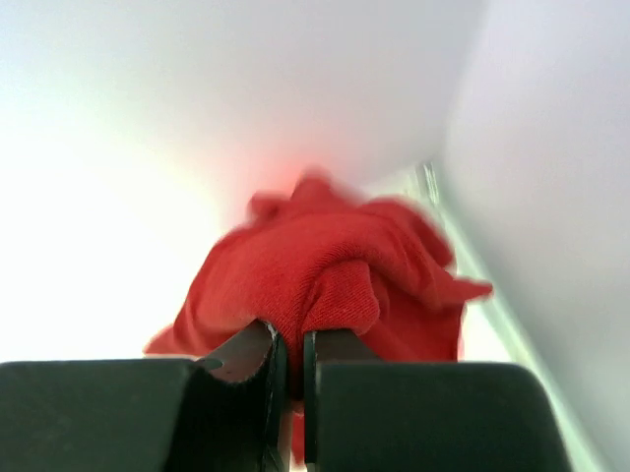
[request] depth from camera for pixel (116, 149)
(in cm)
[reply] ~33.5 cm
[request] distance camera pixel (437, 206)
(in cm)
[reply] ~56.4 cm
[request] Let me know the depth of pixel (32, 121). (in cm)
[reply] ~28.6 cm
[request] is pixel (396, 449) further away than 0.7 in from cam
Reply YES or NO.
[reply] YES
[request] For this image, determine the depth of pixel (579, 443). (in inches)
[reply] ~16.1 in
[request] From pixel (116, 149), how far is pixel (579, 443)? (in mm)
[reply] ~545 mm
